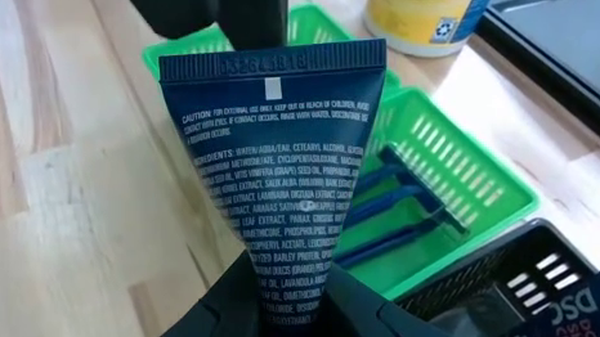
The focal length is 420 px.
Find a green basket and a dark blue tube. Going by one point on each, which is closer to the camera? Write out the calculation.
Green basket: at (488, 198), depth ≈ 26.4 cm
Dark blue tube: at (273, 107), depth ≈ 7.9 cm
Compare the depths: 7.9 < 26.4
Closer: dark blue tube
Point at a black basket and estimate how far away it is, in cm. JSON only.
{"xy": [528, 261], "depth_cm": 24.8}
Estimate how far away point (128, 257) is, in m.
0.267
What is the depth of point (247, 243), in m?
0.079
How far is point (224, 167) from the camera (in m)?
0.080
